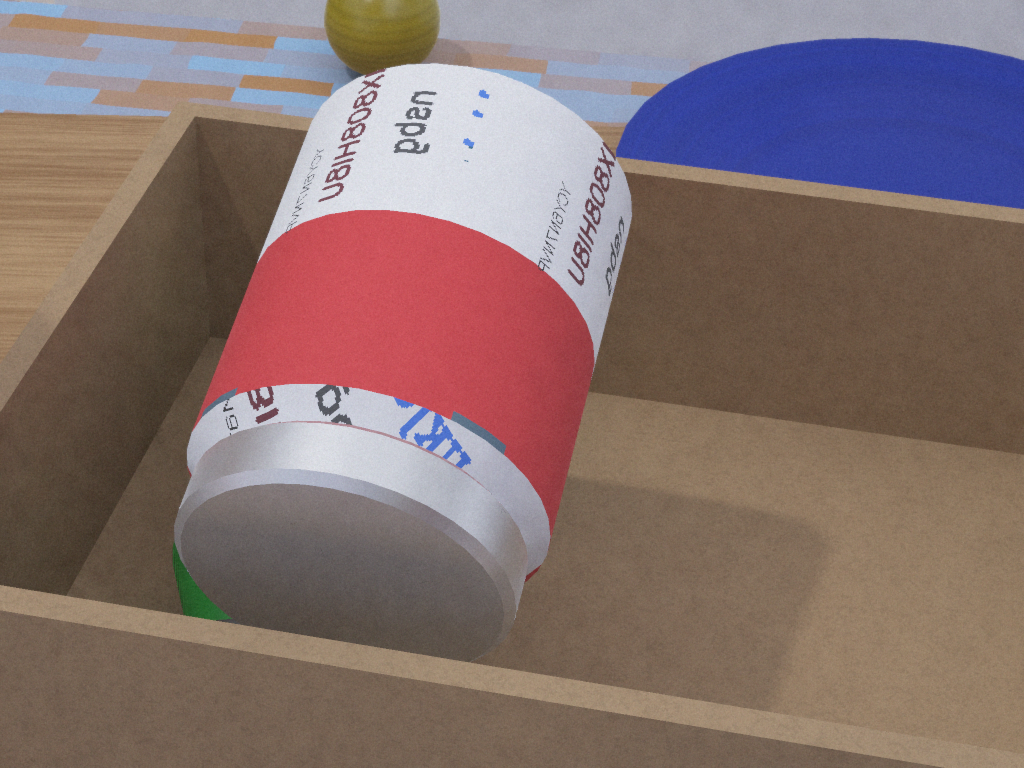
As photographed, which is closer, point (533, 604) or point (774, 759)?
point (774, 759)

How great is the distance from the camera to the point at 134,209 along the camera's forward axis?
0.55m

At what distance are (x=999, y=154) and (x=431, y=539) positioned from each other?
36.6cm

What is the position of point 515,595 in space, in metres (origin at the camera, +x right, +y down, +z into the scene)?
(0.001, 0.041, 0.430)

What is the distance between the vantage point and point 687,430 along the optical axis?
0.60m

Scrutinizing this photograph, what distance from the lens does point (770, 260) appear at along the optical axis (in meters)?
0.58

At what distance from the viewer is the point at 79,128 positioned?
0.73 m

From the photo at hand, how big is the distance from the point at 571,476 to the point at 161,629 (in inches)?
7.01

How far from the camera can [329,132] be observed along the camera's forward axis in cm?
47.4

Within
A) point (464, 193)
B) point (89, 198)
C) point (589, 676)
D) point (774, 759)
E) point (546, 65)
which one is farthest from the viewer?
point (546, 65)

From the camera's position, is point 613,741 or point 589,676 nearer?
point 613,741

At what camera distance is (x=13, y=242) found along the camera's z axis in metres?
0.67

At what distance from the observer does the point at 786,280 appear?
579 millimetres

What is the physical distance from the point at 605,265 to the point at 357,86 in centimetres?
6.7

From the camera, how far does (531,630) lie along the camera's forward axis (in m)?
0.54

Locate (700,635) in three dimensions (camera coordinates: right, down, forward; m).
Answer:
(0.046, 0.061, 0.535)

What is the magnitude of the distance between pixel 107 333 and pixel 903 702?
212 mm
